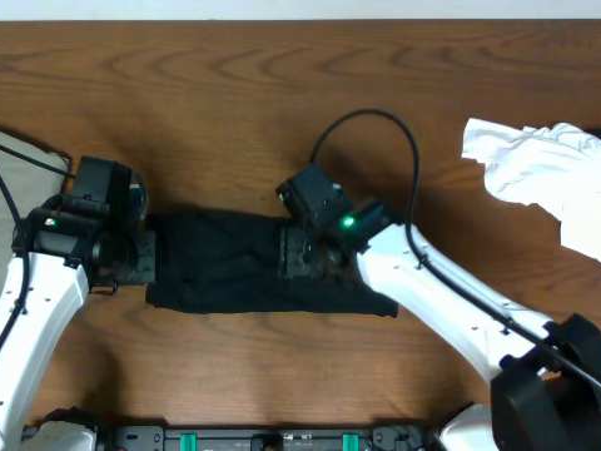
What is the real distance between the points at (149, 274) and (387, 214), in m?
0.292
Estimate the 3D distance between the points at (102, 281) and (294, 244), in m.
0.255
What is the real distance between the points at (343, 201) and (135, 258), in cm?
25.9
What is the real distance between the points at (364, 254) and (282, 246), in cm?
23.1
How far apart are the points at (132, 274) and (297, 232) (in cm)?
22.6
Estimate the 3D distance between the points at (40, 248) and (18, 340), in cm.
9.0
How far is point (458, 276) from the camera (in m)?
0.507
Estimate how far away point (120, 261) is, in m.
0.655
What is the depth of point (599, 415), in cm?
44.4
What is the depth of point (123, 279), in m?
0.703
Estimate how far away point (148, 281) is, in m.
0.697
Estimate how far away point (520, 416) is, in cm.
41.8
